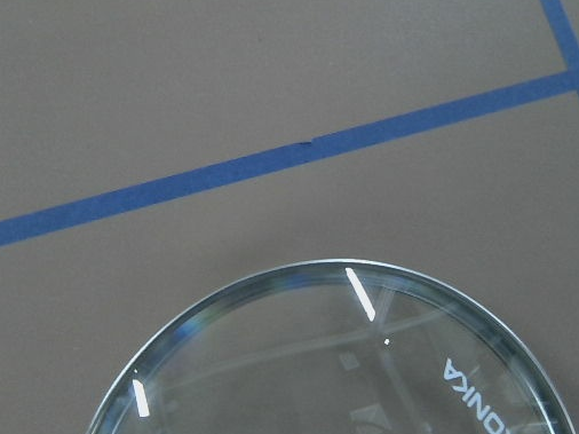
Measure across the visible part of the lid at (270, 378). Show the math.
True size ~ 16.2 cm
Edges: (118, 378), (546, 378)
Apparent size = 546 - 118 = 428 px
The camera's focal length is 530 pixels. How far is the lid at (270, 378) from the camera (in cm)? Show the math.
Depth = focal length * true size / apparent size = 530 * 16.2 / 428 = 20.1 cm
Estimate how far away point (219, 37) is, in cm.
23.8
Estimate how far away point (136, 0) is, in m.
0.238
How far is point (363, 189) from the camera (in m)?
0.232
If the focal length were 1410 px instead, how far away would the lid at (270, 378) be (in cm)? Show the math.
Depth = focal length * true size / apparent size = 1410 * 16.2 / 428 = 53.4 cm
